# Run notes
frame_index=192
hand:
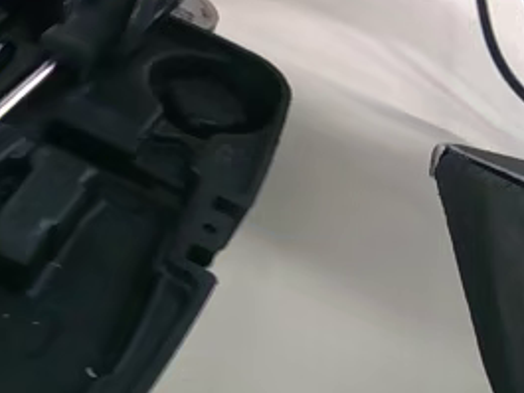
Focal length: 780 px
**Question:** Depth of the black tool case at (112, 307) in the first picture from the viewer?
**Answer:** Around 10 inches

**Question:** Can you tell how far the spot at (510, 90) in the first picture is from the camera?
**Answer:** Around 18 inches

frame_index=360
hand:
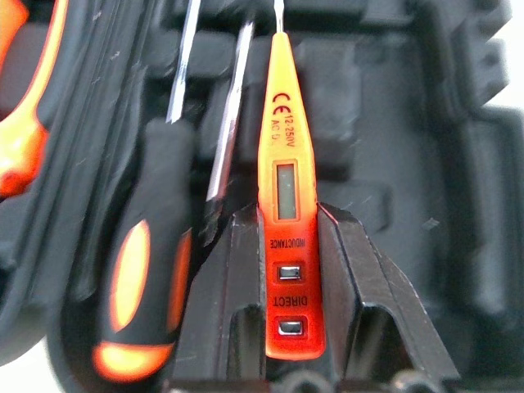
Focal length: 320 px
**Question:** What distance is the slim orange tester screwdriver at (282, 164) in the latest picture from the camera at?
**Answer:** Around 4 inches

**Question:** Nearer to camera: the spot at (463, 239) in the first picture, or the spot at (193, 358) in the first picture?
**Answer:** The spot at (463, 239) in the first picture

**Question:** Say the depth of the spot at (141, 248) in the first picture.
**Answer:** Around 11 inches

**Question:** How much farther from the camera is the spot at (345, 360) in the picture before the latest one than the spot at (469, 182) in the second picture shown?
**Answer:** 7 inches

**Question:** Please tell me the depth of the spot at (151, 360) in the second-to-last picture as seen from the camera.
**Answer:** Around 9 inches

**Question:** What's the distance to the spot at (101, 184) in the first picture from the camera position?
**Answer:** Around 11 inches

